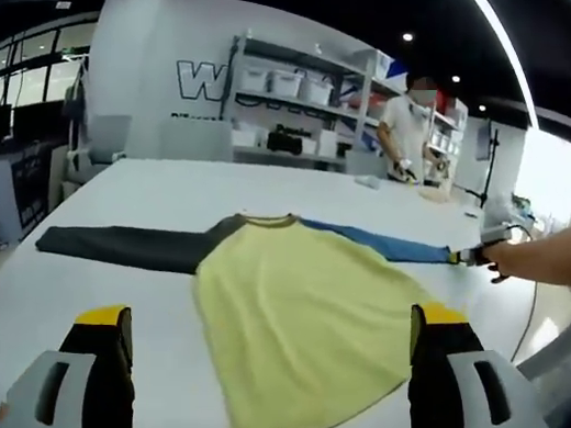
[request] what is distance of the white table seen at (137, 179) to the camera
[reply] about 24.7 inches
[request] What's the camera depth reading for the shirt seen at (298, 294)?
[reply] about 11.9 inches
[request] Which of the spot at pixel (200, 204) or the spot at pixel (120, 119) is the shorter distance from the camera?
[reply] the spot at pixel (200, 204)
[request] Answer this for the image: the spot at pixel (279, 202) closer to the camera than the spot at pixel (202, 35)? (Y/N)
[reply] Y
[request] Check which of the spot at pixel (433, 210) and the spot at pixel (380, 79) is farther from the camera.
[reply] the spot at pixel (380, 79)
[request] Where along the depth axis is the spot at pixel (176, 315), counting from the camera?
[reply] about 8.9 inches
